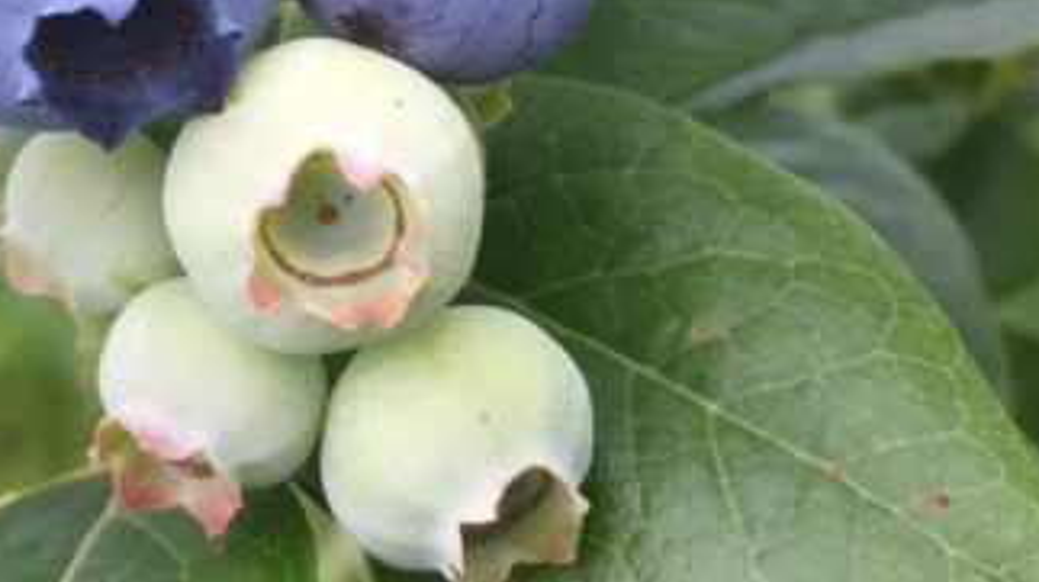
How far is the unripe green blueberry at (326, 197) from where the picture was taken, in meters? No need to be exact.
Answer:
approximately 0.13 meters
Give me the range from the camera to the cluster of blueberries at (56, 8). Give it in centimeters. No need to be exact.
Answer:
approximately 12 centimeters
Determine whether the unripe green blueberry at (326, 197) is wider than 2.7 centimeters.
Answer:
no
